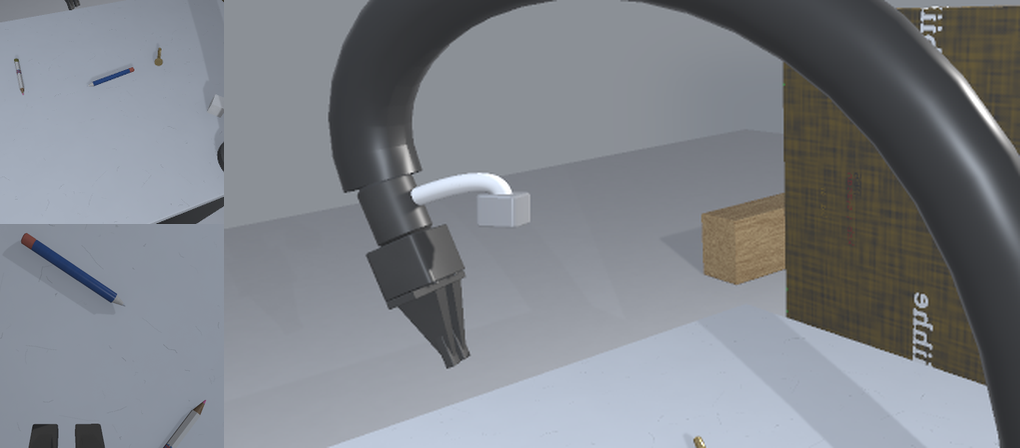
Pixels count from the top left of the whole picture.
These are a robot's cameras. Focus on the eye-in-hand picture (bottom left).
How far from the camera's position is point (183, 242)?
0.265 m

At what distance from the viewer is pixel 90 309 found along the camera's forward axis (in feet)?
0.757

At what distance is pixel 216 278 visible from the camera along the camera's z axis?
278 millimetres

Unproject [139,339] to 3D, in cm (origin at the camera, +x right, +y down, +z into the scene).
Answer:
(2.6, 0.4, 24.7)

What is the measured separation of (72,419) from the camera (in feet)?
0.730

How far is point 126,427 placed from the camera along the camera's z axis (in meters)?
0.242

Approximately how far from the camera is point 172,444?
0.248 metres

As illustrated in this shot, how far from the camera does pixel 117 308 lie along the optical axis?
9.44 inches

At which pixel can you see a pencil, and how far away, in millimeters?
(171,445), 248 millimeters

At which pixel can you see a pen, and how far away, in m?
[70, 269], 0.214 m

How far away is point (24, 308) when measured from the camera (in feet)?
0.685

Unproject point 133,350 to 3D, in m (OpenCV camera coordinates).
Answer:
(0.020, 0.015, 0.245)
